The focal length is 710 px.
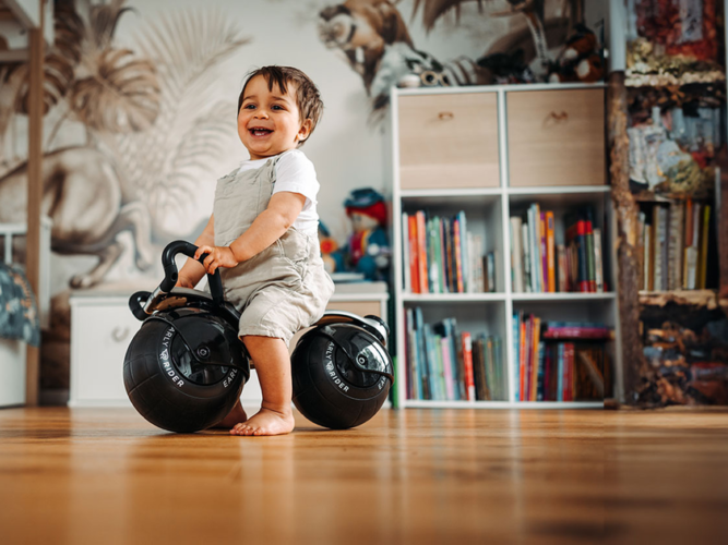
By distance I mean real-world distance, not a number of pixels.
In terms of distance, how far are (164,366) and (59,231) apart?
2.04 meters

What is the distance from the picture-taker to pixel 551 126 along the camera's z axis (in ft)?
8.19

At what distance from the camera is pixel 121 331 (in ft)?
8.23

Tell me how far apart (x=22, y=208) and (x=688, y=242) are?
2.55m

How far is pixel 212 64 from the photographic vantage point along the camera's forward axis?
2972mm

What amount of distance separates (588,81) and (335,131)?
1.01 metres

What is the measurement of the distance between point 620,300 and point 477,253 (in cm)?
58

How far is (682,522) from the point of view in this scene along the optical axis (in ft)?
1.53

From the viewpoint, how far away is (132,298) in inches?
53.1

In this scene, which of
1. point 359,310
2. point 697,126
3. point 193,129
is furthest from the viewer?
point 193,129

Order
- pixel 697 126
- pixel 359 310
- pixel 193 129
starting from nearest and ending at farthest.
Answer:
pixel 697 126
pixel 359 310
pixel 193 129

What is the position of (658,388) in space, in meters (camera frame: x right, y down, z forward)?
(0.84, 0.33, 2.01)

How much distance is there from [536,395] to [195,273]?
4.60 ft

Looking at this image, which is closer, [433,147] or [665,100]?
[665,100]

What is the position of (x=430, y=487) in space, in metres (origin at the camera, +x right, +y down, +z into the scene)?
(0.06, 0.19, 0.64)

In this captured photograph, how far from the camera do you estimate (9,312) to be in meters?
2.48

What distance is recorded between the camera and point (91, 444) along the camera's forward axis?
3.60ft

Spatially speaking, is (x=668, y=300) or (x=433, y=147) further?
(x=433, y=147)

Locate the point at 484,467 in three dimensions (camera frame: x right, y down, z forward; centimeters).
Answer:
(13, 21, 78)

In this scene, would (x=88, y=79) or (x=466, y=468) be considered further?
(x=88, y=79)

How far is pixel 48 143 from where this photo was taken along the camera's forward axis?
299cm

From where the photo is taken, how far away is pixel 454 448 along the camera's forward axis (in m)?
1.00

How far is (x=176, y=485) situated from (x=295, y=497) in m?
0.14
